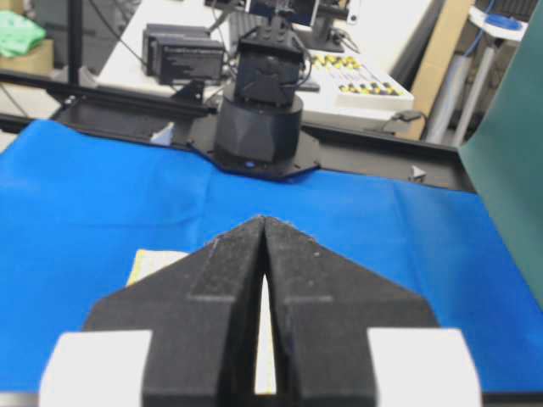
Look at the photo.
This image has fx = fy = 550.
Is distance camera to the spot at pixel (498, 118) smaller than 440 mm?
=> no
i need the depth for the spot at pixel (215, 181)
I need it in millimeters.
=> ~761 mm
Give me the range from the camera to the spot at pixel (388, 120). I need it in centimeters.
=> ~112.1 cm
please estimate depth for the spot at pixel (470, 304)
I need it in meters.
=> ~0.617 m
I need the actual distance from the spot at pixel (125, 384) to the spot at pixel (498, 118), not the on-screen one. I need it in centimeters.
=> ~74.7 cm
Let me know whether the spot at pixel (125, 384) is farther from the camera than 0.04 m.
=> yes
